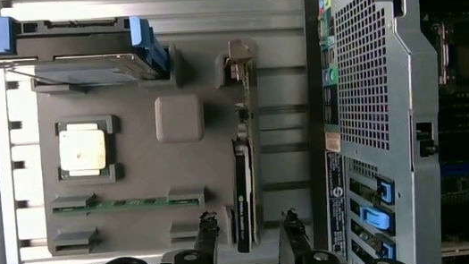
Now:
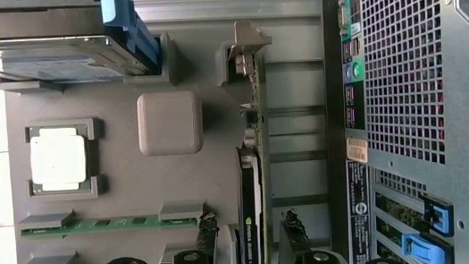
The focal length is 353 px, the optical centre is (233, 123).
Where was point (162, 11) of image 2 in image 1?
[168, 24]
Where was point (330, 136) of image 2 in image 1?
[312, 130]
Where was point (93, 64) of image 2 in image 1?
[116, 72]
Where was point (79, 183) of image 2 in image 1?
[100, 170]
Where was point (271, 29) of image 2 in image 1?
[262, 39]
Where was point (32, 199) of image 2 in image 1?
[60, 183]
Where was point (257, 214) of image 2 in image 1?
[248, 193]
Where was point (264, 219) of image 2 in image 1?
[254, 197]
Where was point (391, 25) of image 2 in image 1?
[355, 40]
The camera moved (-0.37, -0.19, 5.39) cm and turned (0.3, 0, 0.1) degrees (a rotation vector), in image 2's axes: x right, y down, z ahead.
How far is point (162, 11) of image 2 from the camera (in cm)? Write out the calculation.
In image 1: (168, 24)
Lens distortion: small
Without the rotation = (168, 24) rotated by (-0.3, 0, -0.1) degrees = (168, 26)
Parallax in y = 26 − 11 = 15 px
Pixels from centre = 26 − 123 = -97 px
Depth = (focal length × move down − pixels from centre × move ahead) ÷ parallax = (353 × (-0.19) − (-97) × 5.39) ÷ 15 = (-67.07 − (-522.83)) ÷ 15 = 455.76 ÷ 15 = 30.4 cm
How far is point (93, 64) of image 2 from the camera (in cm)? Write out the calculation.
In image 1: (116, 72)
Lens distortion: small
Without the rotation = (116, 72) rotated by (-0.3, 0, -0.1) degrees = (116, 74)
Parallax in x = 116 − 93 = 23 px
Pixels from centre = 116 − 233 = -117 px
Depth = (focal length × move right − pixels from centre × move ahead) ÷ parallax = (353 × (-0.37) − (-117) × 5.39) ÷ 23 = (-130.61 − (-630.63)) ÷ 23 = 500.02 ÷ 23 = 21.7 cm
